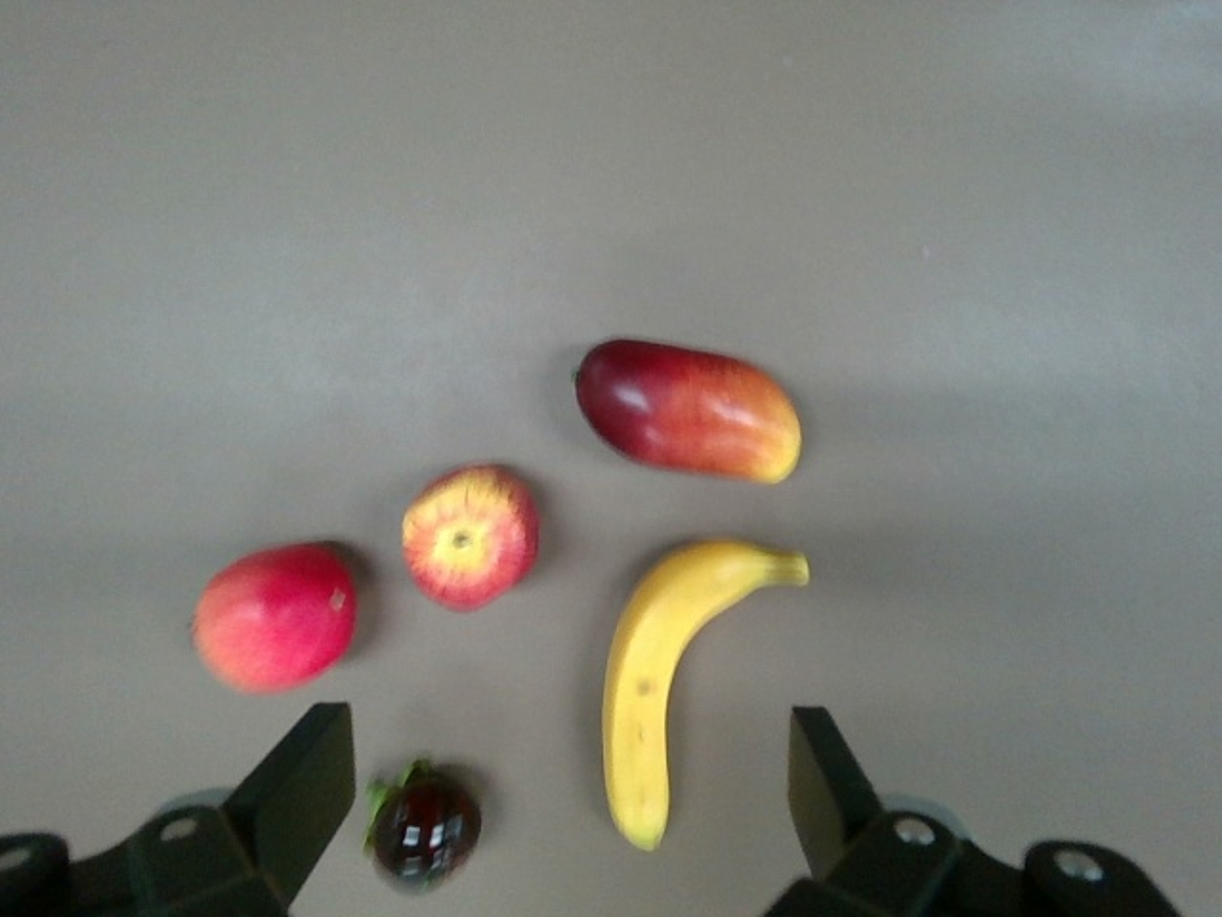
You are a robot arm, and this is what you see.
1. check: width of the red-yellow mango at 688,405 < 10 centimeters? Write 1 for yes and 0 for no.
1
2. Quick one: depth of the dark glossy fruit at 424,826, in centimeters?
40.1 centimeters.
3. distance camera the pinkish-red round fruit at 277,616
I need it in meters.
It's about 0.366 meters away.
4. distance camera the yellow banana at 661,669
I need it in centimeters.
About 40.0 centimeters from the camera.
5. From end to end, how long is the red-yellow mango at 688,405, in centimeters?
It comes to about 11.8 centimeters.
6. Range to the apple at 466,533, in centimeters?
Looks like 36.4 centimeters.
